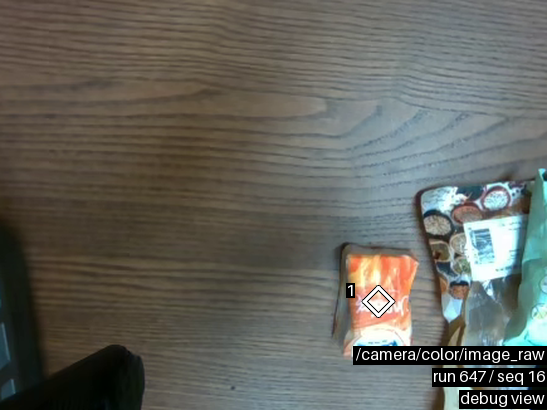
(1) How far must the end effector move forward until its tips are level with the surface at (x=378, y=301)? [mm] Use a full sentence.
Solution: Ignoring sideways offset, the surface at (x=378, y=301) is ahead of the fingertips along the gripper's axis by 153 mm.
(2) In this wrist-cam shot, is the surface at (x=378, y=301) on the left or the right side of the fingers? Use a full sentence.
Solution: Compared with the jaws, the surface at (x=378, y=301) is off to the right.
